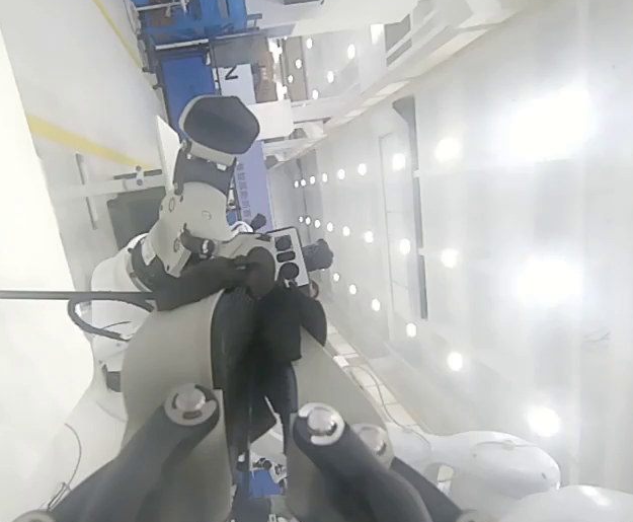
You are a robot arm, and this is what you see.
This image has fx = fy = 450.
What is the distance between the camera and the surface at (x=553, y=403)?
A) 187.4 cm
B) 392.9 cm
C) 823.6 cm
B
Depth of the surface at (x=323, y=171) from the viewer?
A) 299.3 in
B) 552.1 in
A
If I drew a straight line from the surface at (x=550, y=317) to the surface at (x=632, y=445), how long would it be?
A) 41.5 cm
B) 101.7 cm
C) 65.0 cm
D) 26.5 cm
B
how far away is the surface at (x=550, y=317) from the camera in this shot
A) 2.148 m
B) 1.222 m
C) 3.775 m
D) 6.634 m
C
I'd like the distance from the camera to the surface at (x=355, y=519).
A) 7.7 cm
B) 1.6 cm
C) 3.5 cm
A
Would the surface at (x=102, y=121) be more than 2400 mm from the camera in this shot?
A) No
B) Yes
B
